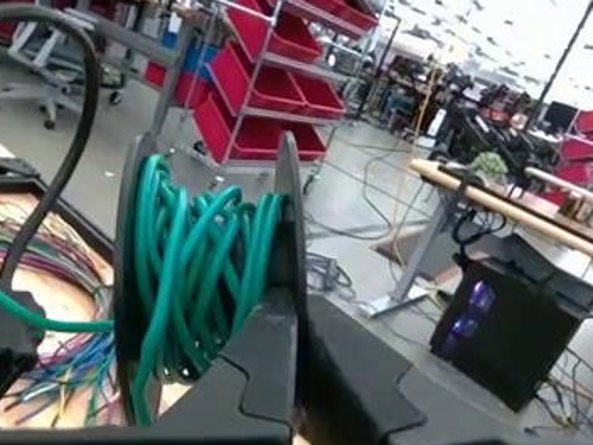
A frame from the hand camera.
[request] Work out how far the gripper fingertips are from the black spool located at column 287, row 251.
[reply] 0.5 inches.
